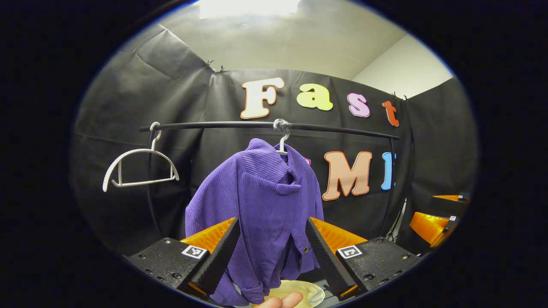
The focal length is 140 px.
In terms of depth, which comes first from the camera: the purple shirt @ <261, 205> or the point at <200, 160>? The purple shirt @ <261, 205>
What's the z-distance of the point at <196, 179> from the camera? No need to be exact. 63 centimetres
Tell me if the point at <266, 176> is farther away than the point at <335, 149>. No
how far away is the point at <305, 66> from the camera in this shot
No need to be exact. 150 centimetres
